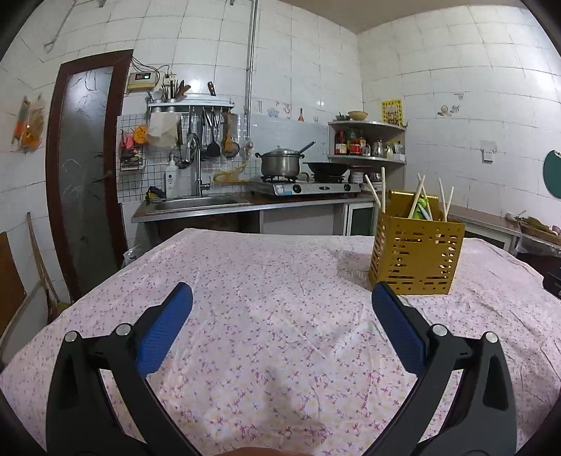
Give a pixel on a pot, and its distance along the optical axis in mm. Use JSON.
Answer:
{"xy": [281, 162], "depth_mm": 1268}

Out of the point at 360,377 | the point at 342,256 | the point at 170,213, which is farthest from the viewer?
the point at 170,213

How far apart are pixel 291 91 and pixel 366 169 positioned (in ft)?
3.375

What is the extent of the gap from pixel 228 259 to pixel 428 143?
192.0 centimetres

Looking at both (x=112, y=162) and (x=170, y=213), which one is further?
(x=112, y=162)

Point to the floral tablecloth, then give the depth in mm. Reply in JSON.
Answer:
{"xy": [281, 316], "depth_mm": 269}

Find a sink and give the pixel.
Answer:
(196, 203)

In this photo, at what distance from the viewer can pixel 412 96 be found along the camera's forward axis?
1475mm

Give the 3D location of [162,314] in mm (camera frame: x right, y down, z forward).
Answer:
(-49, 36, 76)

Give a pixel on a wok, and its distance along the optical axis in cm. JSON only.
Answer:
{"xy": [326, 168], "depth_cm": 145.9}

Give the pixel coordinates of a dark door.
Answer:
(83, 168)

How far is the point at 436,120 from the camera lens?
4.410 feet

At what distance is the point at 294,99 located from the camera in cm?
161.2

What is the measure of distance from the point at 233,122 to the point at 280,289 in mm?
1377

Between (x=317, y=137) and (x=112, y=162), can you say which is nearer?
(x=112, y=162)

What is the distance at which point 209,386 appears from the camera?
0.511 ft

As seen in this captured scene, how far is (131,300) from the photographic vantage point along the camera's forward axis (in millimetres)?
260

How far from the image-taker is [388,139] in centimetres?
179.5

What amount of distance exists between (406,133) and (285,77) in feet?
3.954

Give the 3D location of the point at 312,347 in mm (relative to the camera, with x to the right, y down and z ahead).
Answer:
(35, 134, 216)

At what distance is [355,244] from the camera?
529 mm

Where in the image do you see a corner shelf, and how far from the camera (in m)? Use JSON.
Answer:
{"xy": [367, 140], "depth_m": 1.846}

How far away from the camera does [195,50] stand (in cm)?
110.9
